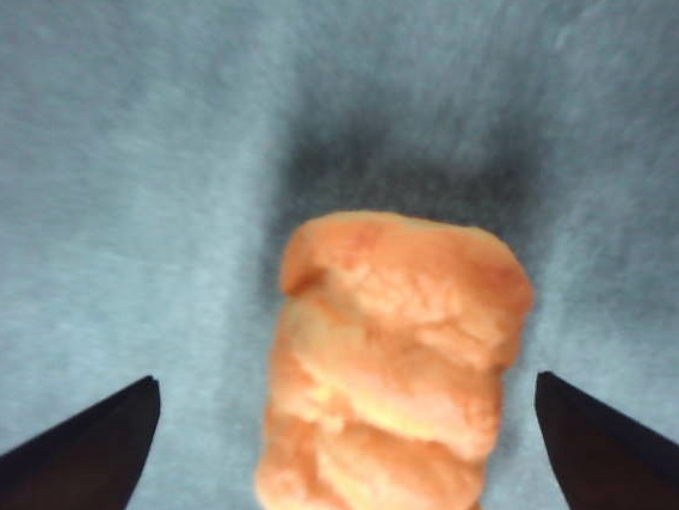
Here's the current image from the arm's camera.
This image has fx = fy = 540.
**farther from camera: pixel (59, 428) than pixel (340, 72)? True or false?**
false

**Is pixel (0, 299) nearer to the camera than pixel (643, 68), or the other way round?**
pixel (643, 68)

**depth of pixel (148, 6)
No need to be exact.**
15 cm

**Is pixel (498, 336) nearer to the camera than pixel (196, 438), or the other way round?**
pixel (498, 336)

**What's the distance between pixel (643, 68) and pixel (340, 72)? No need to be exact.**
7 cm

